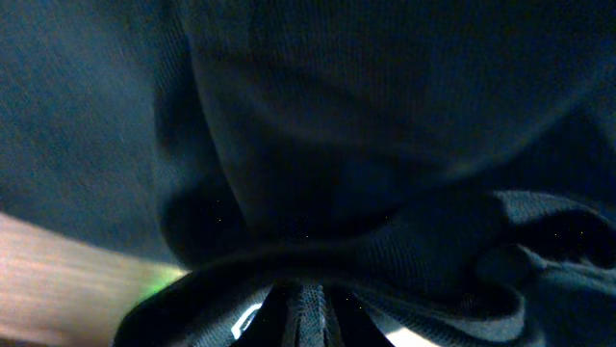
- the spot at pixel (45, 317) rearward offset from the spot at pixel (319, 180) (centimetres): 6
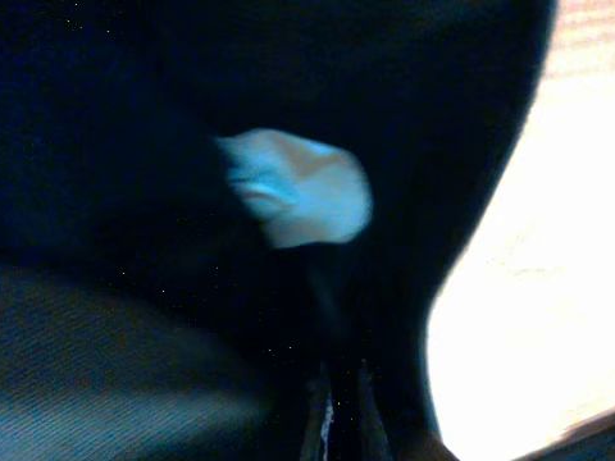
- the spot at pixel (583, 347) rearward offset from the spot at pixel (432, 328) (centimetres): 3
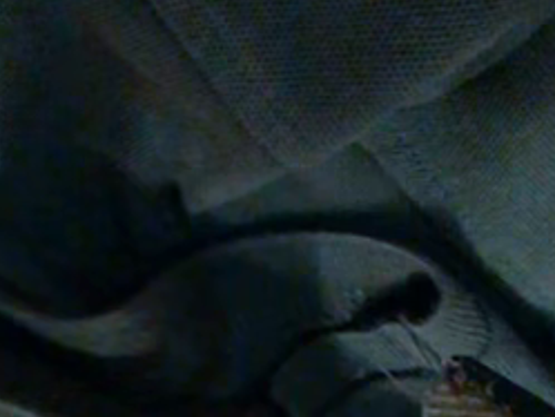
- the spot at pixel (351, 382) rearward offset from the spot at pixel (270, 34) (centimetres): 6
